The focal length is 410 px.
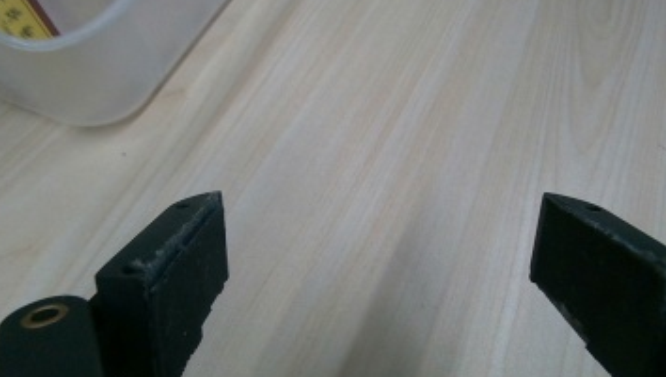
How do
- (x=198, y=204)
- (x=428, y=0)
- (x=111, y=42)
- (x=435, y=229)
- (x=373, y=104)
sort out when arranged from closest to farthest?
(x=198, y=204)
(x=111, y=42)
(x=435, y=229)
(x=373, y=104)
(x=428, y=0)

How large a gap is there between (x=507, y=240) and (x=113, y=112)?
0.516 ft

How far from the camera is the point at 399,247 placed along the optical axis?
0.15 meters

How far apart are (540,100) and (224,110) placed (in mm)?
146

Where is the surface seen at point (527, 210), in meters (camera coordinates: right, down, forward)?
(0.079, 0.009, 0.163)

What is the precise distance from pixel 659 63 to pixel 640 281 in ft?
0.67

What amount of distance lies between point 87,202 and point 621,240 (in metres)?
0.16

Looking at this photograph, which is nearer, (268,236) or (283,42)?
(268,236)

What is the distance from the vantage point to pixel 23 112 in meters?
0.17

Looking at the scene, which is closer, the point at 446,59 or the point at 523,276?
the point at 523,276

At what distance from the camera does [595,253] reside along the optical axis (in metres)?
0.07

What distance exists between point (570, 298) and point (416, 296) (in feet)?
0.22

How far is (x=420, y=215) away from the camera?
0.16m

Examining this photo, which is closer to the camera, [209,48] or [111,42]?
[111,42]

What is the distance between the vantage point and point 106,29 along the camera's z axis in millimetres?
128

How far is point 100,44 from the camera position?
0.13 metres

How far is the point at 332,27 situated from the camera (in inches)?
8.01

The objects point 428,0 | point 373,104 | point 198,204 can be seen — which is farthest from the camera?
point 428,0

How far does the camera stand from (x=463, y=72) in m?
0.20

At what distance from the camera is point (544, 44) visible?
0.21m

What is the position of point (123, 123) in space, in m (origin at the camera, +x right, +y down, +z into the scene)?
(-0.085, -0.026, 0.168)

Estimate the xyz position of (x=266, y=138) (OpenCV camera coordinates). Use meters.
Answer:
(-0.027, -0.021, 0.170)

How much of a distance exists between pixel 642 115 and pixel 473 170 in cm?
9.6
